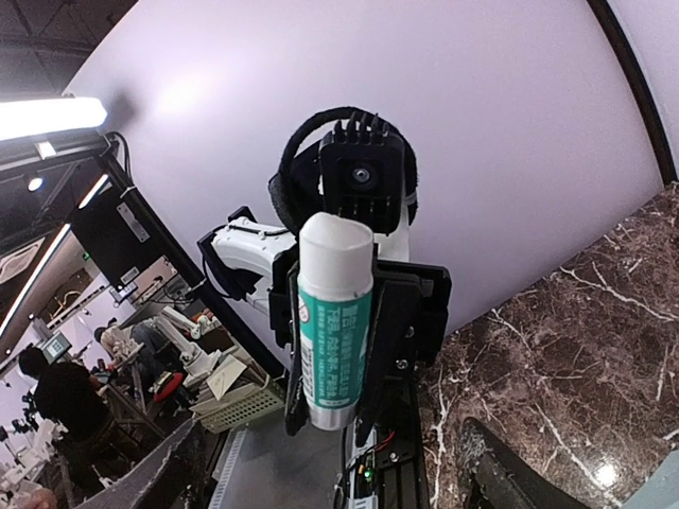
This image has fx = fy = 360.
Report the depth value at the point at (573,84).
Close to 21.0 in.
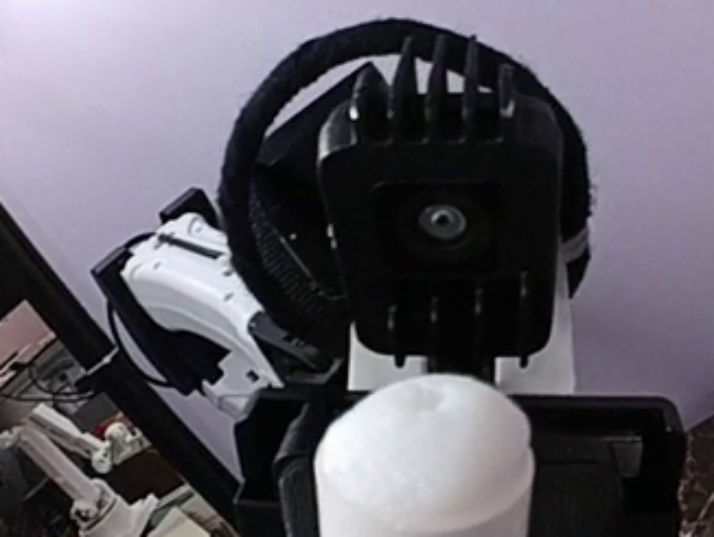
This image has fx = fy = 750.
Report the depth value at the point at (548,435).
Close to 6.0 in.
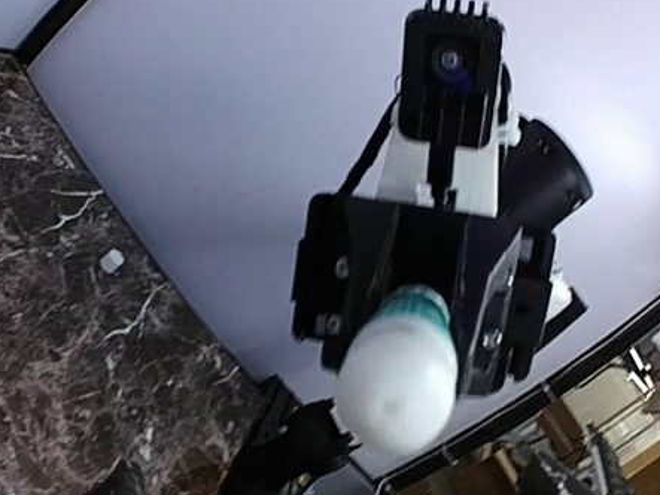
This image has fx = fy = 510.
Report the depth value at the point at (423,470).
Close to 33.4 in.
